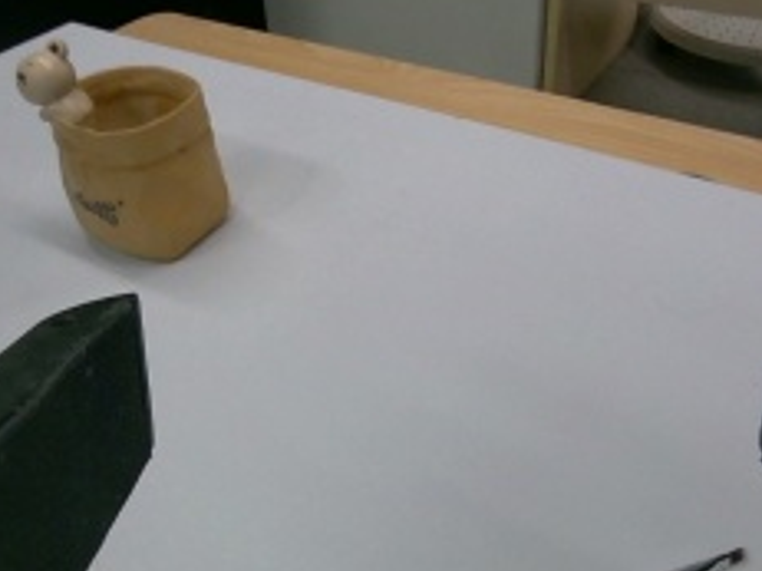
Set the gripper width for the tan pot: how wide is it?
7.6 cm
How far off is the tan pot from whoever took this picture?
33.0 cm
